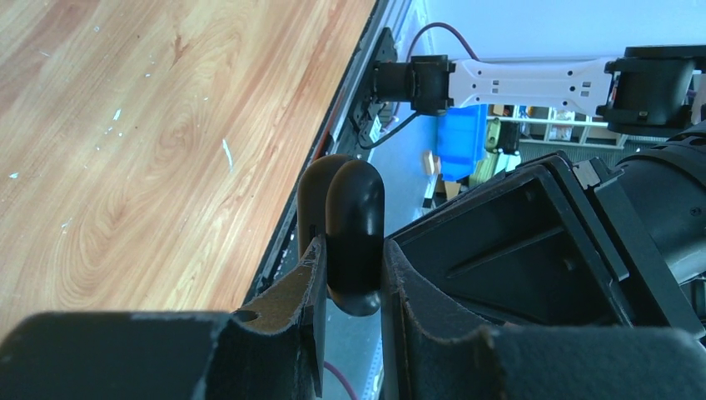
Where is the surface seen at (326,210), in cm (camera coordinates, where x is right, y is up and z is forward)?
(-1.3, -0.3, 13.9)

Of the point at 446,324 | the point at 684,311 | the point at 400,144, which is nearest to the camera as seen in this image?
the point at 446,324

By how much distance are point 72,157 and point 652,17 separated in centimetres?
90.6

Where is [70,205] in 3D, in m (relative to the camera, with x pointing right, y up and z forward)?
(-0.187, -0.001, 0.231)

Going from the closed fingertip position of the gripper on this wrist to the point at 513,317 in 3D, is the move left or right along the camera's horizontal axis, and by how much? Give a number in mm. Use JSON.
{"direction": "right", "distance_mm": 62}

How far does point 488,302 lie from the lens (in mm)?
143

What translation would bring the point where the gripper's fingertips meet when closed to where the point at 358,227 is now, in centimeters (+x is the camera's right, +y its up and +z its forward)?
(0.1, 0.8, -1.6)

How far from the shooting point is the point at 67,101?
0.726 ft

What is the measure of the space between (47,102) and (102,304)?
0.141 m

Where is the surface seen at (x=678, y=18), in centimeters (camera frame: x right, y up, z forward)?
(58.2, 33.7, 65.1)

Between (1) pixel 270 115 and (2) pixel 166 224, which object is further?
(1) pixel 270 115

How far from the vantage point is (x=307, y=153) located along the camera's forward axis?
467 mm

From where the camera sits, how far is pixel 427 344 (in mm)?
61

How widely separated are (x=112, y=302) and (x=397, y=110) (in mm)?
572

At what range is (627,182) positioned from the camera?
153 mm

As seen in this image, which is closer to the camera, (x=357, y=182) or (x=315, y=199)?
(x=357, y=182)

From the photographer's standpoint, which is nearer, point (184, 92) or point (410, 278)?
point (410, 278)

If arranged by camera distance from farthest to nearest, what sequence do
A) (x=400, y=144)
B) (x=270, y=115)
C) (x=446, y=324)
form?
(x=400, y=144) > (x=270, y=115) > (x=446, y=324)

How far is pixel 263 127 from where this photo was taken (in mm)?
385

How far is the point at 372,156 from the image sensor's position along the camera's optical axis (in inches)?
25.57

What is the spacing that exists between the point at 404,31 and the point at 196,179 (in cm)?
54.7

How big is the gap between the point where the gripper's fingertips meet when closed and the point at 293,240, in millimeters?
331

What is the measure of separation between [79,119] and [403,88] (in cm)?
43.9

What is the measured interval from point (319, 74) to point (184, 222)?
260 millimetres

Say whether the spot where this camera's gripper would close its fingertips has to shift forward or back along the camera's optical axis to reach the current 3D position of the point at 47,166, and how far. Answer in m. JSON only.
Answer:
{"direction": "forward", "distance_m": 0.067}

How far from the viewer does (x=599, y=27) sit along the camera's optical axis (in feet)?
2.318

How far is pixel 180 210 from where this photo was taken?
306 mm
